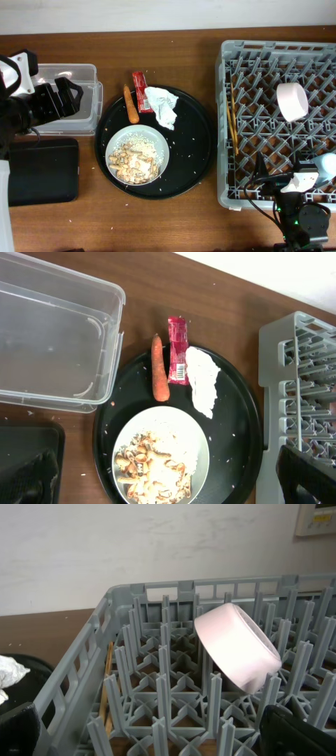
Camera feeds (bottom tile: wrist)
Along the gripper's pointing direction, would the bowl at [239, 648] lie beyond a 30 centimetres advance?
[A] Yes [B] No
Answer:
B
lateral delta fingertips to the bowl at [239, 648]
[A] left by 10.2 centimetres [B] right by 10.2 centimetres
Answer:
B
